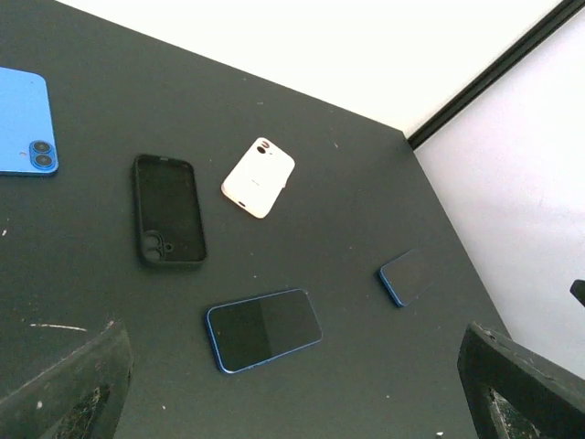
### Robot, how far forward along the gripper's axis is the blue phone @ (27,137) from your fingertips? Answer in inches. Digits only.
11.8

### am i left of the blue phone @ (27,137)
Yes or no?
no

